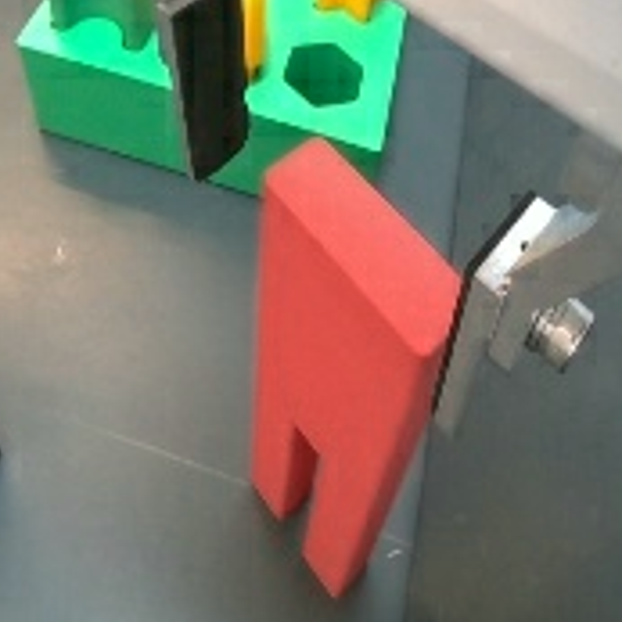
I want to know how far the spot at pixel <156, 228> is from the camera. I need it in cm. 35.3 centimeters
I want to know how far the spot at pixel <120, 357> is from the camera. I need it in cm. 30.6 centimeters
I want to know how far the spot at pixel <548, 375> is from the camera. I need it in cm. 26.0 centimeters
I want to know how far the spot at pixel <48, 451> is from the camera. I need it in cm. 27.6 centimeters
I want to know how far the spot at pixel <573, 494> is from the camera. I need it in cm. 22.2 centimeters
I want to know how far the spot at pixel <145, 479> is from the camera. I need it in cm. 27.4 centimeters
